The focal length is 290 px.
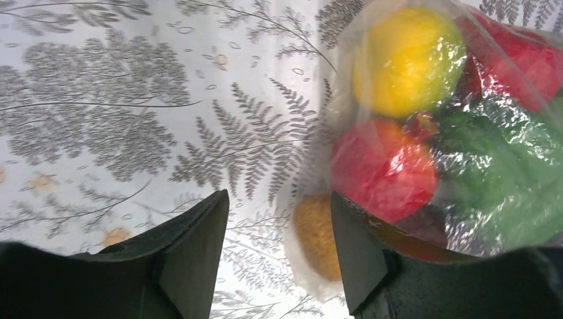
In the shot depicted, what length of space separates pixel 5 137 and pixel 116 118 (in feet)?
0.245

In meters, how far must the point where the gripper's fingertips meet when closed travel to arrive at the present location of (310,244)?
0.068

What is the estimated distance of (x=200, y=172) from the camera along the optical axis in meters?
0.224

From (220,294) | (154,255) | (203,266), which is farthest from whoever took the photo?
(220,294)

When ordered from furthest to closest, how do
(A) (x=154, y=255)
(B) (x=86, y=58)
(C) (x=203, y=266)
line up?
(B) (x=86, y=58) → (C) (x=203, y=266) → (A) (x=154, y=255)

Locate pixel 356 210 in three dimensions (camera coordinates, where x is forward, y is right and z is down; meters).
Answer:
(0.113, 0.029, 0.019)

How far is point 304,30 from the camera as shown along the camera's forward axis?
0.713 feet

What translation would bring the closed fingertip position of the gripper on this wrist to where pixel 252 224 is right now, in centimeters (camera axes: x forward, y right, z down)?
(8.9, -2.3, 3.3)

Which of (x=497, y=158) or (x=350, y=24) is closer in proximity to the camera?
(x=497, y=158)

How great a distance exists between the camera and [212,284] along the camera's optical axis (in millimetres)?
117

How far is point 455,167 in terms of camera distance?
6.58 inches

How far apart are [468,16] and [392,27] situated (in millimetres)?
46

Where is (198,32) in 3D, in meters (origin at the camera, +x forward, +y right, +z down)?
(0.206, -0.062, -0.095)

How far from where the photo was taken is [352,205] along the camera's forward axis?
0.386 ft

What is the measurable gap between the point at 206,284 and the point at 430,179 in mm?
138

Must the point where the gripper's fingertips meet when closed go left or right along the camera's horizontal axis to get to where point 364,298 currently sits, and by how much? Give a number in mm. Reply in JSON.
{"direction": "right", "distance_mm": 28}

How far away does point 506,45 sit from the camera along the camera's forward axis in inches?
6.60

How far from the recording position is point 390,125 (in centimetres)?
18.0

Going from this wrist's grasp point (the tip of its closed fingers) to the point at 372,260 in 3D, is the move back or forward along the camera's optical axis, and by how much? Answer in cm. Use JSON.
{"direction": "back", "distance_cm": 6.8}

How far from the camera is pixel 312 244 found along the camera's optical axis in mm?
199

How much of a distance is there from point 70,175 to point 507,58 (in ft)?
0.986

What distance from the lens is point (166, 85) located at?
20.9cm

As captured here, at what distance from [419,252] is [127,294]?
0.066 m

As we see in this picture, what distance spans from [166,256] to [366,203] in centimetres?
13.4

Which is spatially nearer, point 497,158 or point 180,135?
point 497,158

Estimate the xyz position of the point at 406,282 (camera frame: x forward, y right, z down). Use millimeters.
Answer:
(59, 26, 25)

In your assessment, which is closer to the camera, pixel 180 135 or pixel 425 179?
pixel 425 179
